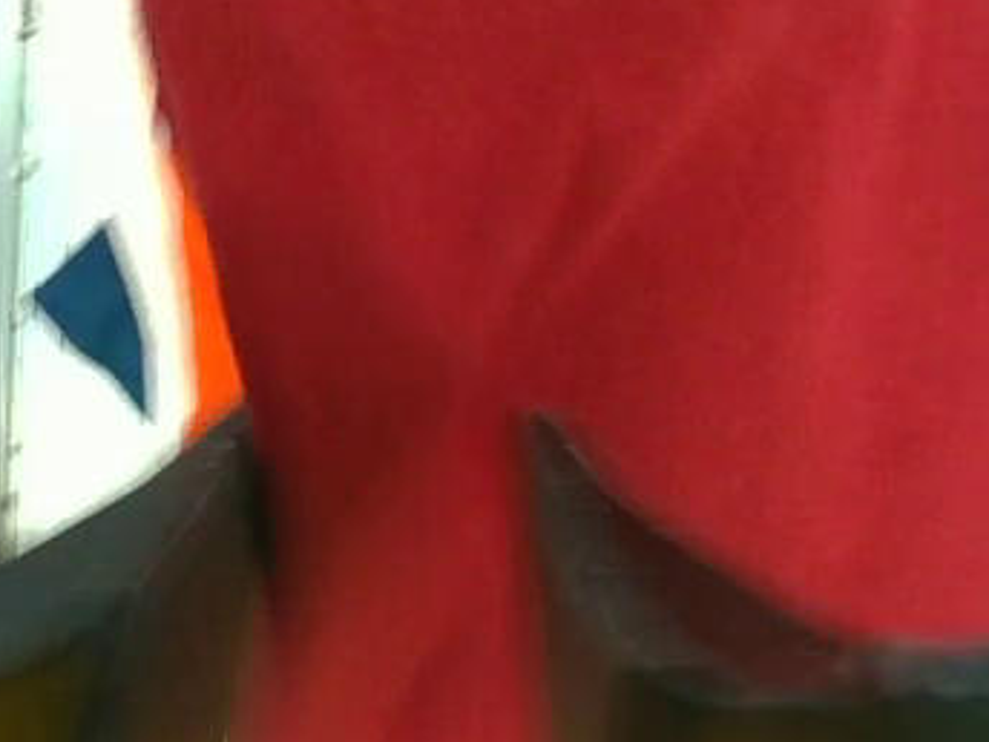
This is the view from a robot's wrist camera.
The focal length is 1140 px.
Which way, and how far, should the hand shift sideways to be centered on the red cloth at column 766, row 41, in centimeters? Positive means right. +5.7
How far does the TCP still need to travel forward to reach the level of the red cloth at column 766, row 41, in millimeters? 65
